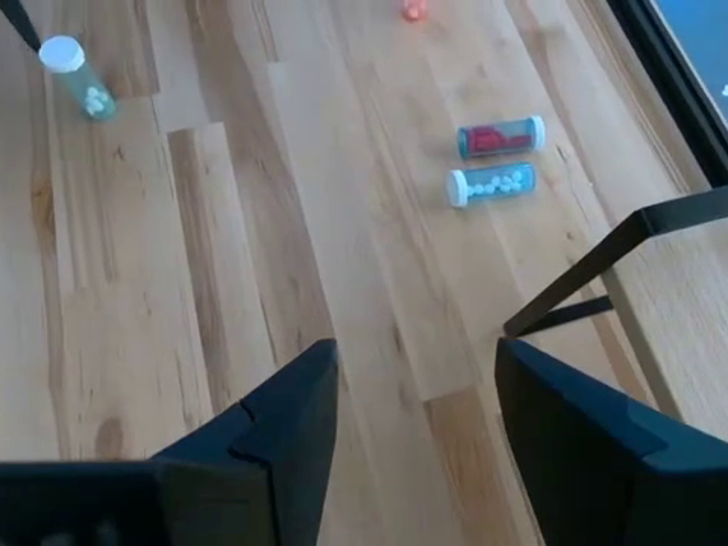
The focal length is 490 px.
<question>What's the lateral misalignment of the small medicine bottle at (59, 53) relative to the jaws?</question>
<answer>left 22.7 centimetres</answer>
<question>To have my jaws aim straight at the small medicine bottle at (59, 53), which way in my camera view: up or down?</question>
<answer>up</answer>
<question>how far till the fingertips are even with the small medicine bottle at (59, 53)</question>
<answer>26.3 centimetres</answer>
